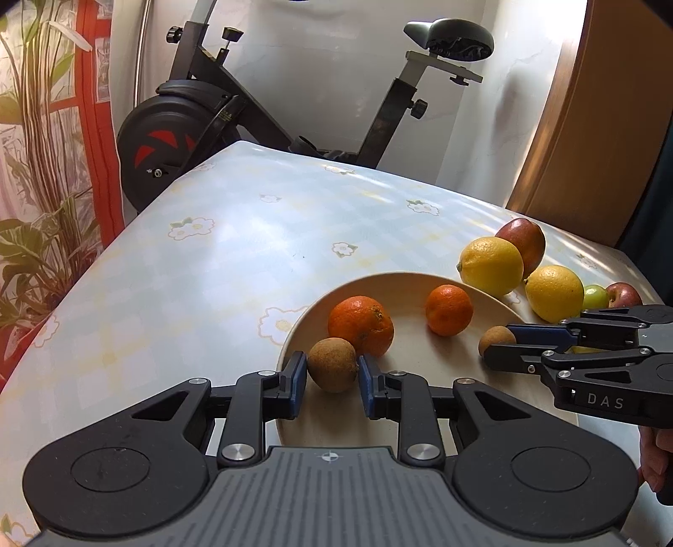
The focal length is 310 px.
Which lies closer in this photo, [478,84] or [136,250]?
[136,250]

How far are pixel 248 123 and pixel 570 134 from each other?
30.31 inches

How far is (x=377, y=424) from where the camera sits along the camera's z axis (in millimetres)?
164

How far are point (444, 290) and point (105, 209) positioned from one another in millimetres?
707

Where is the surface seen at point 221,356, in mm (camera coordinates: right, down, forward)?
(-70, 46, 183)

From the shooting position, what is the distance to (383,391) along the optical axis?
0.343ft

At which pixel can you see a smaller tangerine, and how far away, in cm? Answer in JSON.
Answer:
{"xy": [448, 309], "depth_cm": 20.1}

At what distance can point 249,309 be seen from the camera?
21.6cm

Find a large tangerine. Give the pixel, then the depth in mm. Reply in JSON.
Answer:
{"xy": [361, 324], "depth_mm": 169}

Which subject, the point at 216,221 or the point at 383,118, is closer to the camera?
the point at 216,221

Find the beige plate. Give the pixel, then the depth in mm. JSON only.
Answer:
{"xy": [420, 366], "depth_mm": 201}

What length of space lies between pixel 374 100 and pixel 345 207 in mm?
806

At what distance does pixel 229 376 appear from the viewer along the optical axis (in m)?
0.173

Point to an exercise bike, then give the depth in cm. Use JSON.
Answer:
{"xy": [236, 110], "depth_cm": 71.5}

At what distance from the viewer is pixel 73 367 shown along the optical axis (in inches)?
5.81

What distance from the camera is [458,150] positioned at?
91.0 cm

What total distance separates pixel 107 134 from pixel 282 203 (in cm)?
51.8

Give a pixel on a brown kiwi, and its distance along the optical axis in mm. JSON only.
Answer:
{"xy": [332, 364], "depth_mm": 144}

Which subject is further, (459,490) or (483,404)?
(483,404)

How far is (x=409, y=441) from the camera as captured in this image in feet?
0.211

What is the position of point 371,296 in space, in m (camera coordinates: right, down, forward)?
(0.026, 0.009, 0.220)

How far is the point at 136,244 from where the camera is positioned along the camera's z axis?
0.248 meters
